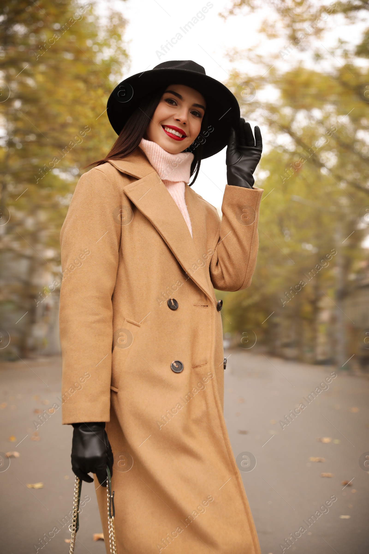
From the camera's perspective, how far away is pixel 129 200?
1.88 m

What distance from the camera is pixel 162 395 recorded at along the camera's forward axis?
5.56 ft

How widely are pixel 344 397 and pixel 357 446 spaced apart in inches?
141

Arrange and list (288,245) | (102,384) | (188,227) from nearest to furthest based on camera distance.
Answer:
1. (102,384)
2. (188,227)
3. (288,245)

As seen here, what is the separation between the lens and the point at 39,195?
1085 centimetres

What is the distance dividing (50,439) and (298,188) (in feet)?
35.3

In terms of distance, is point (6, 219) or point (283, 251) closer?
point (6, 219)

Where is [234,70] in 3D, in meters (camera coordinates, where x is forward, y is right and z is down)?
(9.73, 1.04, -4.32)

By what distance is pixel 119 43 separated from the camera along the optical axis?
1055 centimetres

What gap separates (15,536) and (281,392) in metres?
6.98

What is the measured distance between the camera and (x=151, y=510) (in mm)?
1627

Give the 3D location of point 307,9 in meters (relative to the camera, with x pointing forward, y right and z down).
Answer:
(8.91, 2.36, -5.13)

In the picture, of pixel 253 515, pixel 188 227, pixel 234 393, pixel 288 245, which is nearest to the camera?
pixel 188 227

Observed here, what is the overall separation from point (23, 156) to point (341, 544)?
9.95m

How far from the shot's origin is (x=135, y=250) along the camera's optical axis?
5.91 feet

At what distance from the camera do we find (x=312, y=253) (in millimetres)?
13281

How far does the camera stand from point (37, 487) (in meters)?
4.20

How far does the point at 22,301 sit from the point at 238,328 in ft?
37.0

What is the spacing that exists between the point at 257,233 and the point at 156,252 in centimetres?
56

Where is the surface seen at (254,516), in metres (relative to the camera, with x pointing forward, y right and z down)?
(3.77, 0.56, 1.94)

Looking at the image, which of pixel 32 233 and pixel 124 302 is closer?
pixel 124 302

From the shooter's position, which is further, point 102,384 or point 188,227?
point 188,227

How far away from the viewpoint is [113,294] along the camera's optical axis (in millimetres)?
1797
